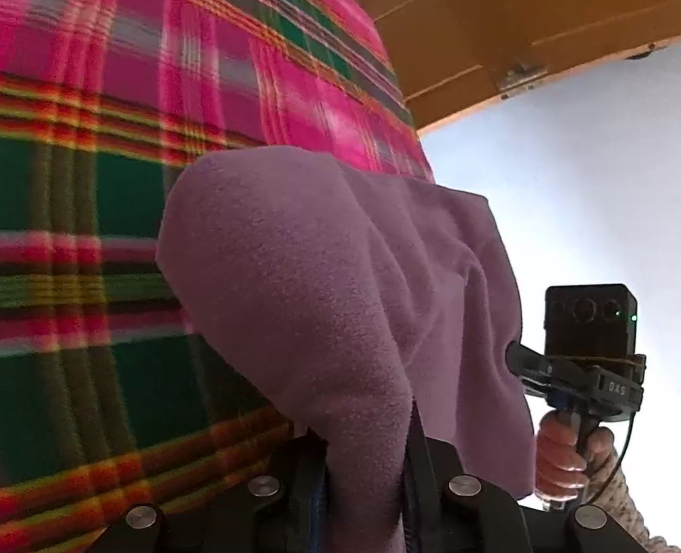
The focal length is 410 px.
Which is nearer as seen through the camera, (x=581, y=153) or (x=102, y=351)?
(x=102, y=351)

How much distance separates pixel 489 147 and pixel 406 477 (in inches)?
64.71

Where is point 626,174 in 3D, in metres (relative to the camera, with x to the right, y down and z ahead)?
(1.085, -0.417, 1.249)

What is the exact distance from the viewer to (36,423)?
0.261ft

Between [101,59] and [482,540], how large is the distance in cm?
18.3

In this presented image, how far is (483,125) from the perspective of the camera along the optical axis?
1.51m

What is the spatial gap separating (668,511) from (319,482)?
2.02 m

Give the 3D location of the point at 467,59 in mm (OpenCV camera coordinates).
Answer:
(394, -707, 1131)

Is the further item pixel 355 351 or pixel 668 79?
pixel 668 79

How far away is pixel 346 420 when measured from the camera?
93 millimetres

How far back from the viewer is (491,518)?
0.216ft

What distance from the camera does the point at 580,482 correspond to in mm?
286

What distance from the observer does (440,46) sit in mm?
1164

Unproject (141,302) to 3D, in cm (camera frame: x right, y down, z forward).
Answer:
(-6.4, 0.7, 11.9)

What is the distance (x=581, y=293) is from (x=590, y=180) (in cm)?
130.2

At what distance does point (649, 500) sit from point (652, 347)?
0.71 meters

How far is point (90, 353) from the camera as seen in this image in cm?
10.0

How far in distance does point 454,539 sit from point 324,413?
4.3 centimetres

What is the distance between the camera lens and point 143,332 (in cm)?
11.7

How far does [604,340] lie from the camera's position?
30.3cm

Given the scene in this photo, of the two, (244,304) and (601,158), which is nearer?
(244,304)
